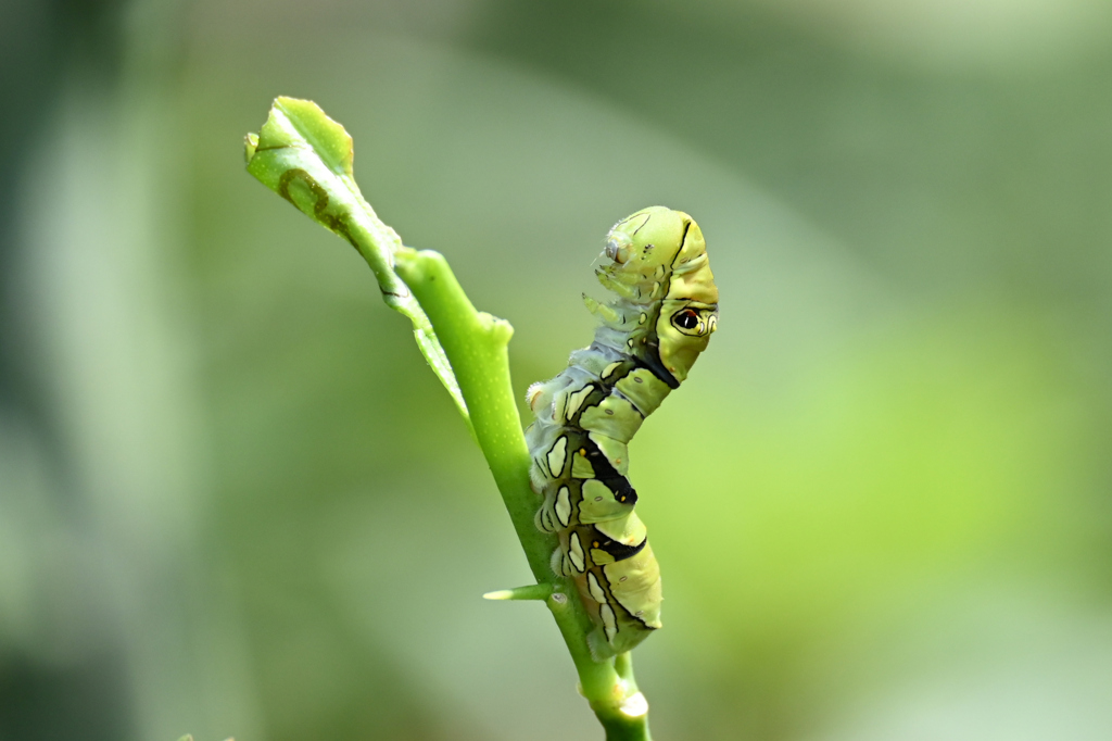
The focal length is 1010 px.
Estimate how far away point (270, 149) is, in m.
0.076
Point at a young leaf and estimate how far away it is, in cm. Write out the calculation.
Position in the image: (339, 206)
Endpoints: (270, 109), (468, 423)
Size in the image = √((468 - 270)² + (423 - 109)²) = 371 px
Physical size ≈ 2.8 cm
Distance from the camera = focal length × physical size / size in the image = 1010 × 2.8 / 371 = 7.6 cm
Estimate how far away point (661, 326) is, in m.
0.109
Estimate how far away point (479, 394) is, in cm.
7.4
